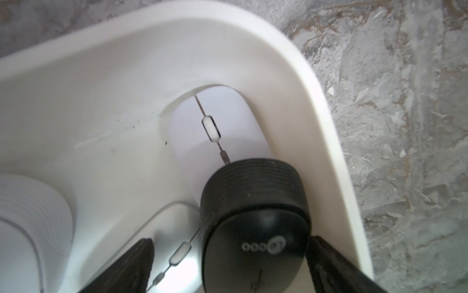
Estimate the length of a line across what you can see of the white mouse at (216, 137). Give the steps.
True size ≈ 5.7 cm
Opposite edges: (177, 160), (254, 117)
Apparent size = √((254 - 177)² + (160 - 117)²) = 88 px
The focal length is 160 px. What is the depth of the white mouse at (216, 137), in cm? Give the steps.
Distance from the camera = focal length × true size / apparent size = 160 × 5.7 / 88 = 10.4 cm
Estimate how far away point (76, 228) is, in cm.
11.7
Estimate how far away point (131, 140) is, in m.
0.112
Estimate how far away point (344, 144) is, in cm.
13.5
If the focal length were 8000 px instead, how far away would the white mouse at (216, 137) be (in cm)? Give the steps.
Distance from the camera = focal length × true size / apparent size = 8000 × 5.7 / 88 = 518.2 cm
